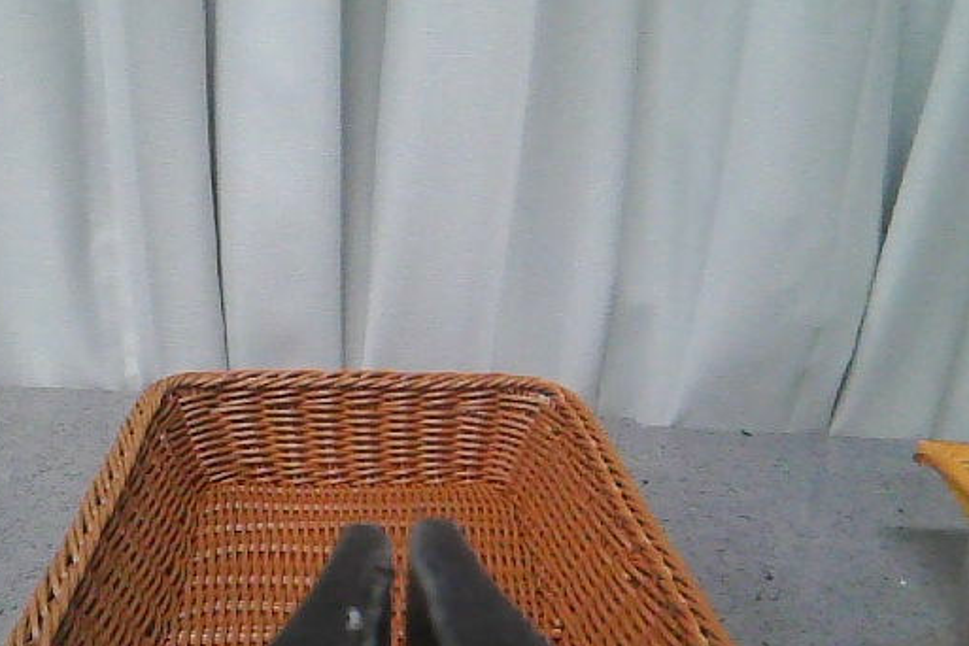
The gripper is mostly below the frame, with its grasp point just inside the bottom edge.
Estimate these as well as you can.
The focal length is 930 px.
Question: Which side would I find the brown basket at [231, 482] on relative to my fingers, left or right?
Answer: left

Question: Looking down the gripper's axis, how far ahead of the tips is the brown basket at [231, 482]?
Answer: 14.5 in

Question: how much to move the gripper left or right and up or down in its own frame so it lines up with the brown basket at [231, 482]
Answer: left 3.5 in, down 6.7 in

